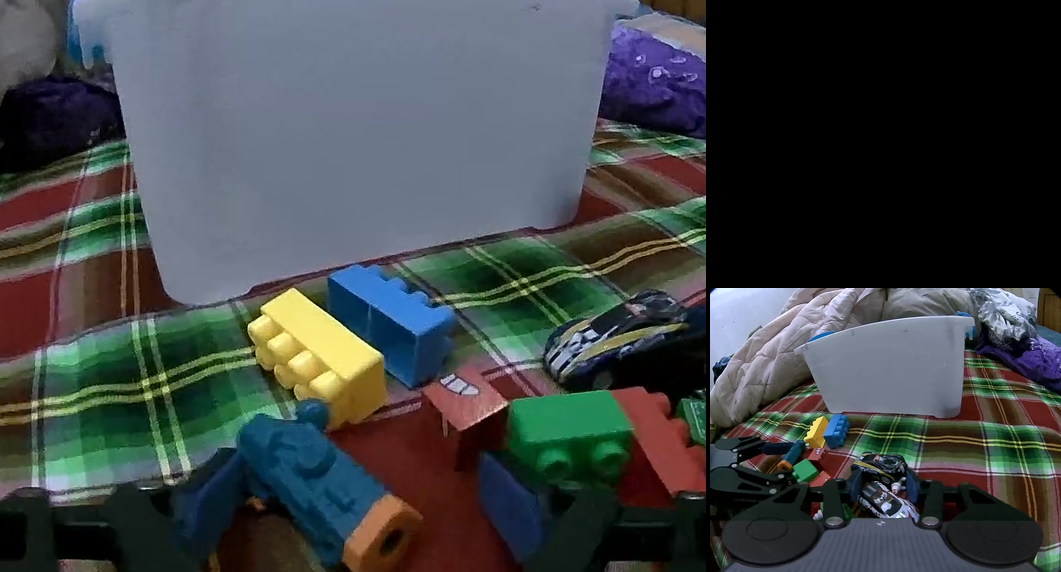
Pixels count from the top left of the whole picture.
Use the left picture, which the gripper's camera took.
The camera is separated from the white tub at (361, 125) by 0.221m.
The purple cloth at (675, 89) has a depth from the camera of 0.500m.
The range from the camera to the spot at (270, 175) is 0.219m.
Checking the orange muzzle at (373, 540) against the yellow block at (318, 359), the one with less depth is the orange muzzle.
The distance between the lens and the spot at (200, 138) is 0.199m.
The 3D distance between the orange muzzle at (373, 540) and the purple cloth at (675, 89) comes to 0.594m.
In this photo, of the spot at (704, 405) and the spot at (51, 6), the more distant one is the spot at (51, 6).
